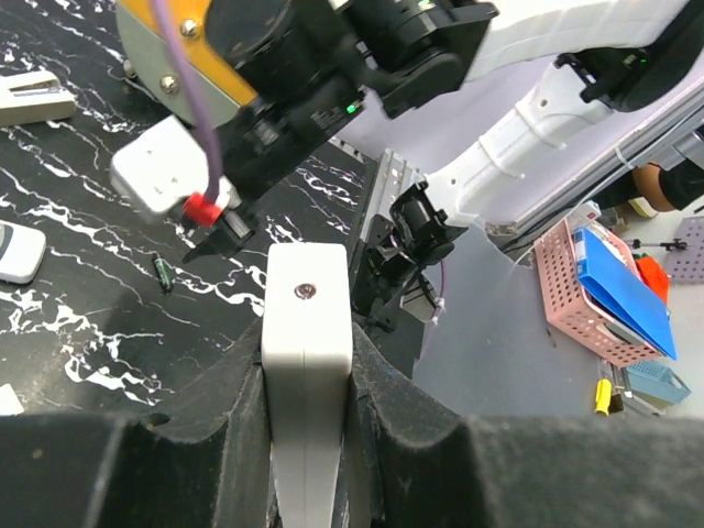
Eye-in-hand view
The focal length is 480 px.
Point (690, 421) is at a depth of 1.4 inches.
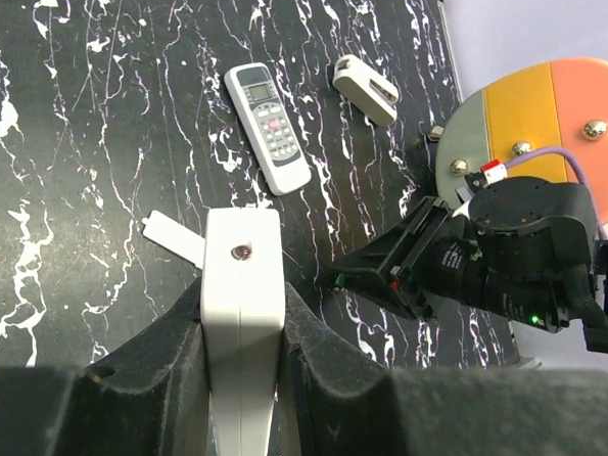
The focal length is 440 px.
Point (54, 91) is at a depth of 12.3 inches.
